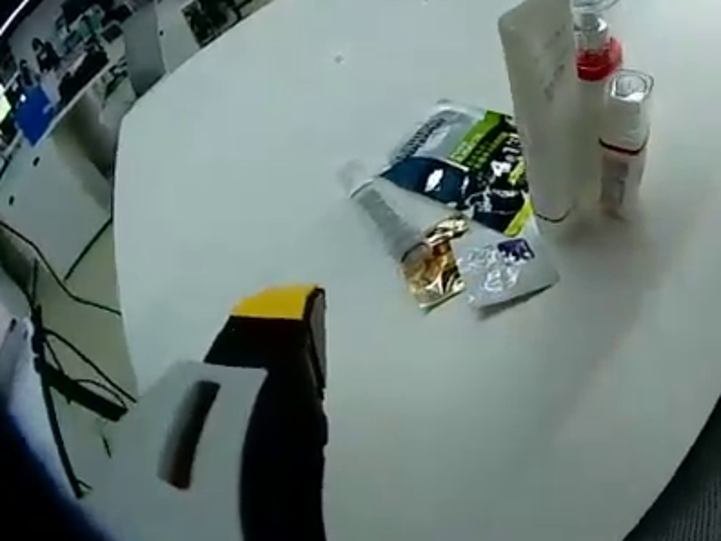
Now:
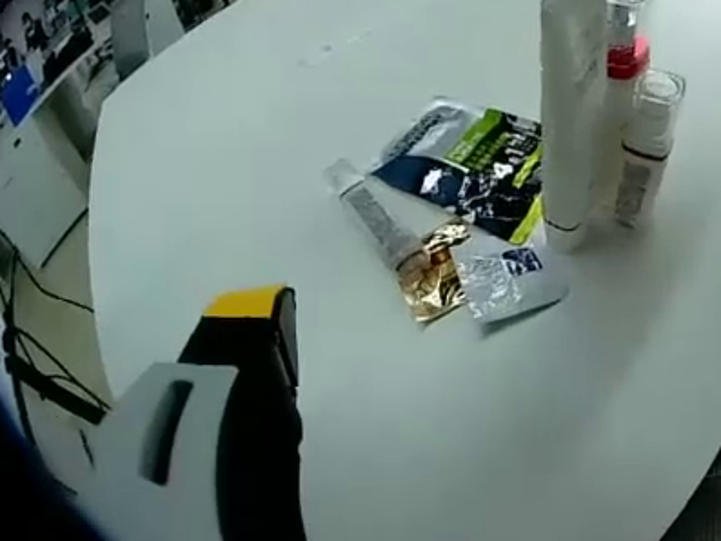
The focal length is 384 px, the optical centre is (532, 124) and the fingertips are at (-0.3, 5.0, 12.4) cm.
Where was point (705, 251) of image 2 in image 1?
[691, 237]
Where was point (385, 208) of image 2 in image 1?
[391, 206]
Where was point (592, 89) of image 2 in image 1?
[561, 93]
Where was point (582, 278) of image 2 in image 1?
[572, 265]
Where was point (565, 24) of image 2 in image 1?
[528, 37]
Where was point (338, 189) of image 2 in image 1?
[349, 191]
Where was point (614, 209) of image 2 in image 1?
[599, 200]
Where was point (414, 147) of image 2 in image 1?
[419, 150]
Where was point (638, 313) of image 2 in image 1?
[628, 295]
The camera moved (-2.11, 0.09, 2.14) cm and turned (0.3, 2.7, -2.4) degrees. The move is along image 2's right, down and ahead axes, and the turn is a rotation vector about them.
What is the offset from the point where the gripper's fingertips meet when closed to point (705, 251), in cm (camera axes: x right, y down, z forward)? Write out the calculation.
Same point in image 1: (691, 237)
Lens distortion: too large to triangulate
Depth: about 24.8 cm
Right of the camera: about 12.6 cm
Down from the camera: about 9.3 cm
From the fingertips = (right, down, depth) - fingertips = (12.6, 9.3, 24.8) - (-0.3, 5.0, 12.4) = (12.9, 4.3, 12.4) cm
Between the fingers? no
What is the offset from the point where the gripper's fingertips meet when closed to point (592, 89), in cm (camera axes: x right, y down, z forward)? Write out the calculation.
Same point in image 1: (561, 93)
Lens distortion: small
With the camera's turn undone = (561, 93) rotated by (-0.3, -2.7, 2.4) degrees = (544, 96)
Parallax in x = 544 - 592 = -48 px
Pixels from centre = 544 - 532 = 12 px
Depth = (focal length * move right - pixels from centre * move ahead) / parallax = (384 * (-2.11) - 12 * 2.14) / (-48) = (-810.24 - 25.68) / (-48) = -835.92 / (-48) = 17.4 cm
Right of the camera = (x - centre x) * depth / focal length = (592 - 532) * 17.4 / 384 = 2.7 cm
Down from the camera = (y - centre y) * depth / focal length = (89 - 124) * 17.4 / 384 = -1.6 cm
From the fingertips = (right, down, depth) - fingertips = (2.7, -1.6, 17.4) - (-0.3, 5.0, 12.4) = (3.0, -6.6, 5.0) cm
Between the fingers? no
